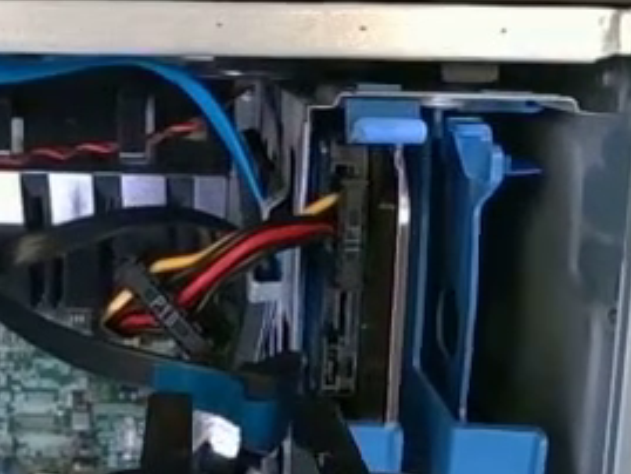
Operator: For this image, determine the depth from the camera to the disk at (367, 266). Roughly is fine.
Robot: The photo places the disk at (367, 266) at a depth of 21 cm.
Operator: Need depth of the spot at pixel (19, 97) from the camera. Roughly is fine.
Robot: The spot at pixel (19, 97) has a depth from the camera of 24 cm.
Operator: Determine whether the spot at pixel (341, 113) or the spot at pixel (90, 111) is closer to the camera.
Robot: From the camera's viewpoint, the closer of the spot at pixel (341, 113) and the spot at pixel (90, 111) is the spot at pixel (341, 113).
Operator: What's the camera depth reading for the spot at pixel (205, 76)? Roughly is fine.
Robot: The spot at pixel (205, 76) sits 22 cm from the camera.
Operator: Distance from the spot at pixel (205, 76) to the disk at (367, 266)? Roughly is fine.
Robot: distance from the disk at (367, 266) to the spot at pixel (205, 76) is roughly 6 cm
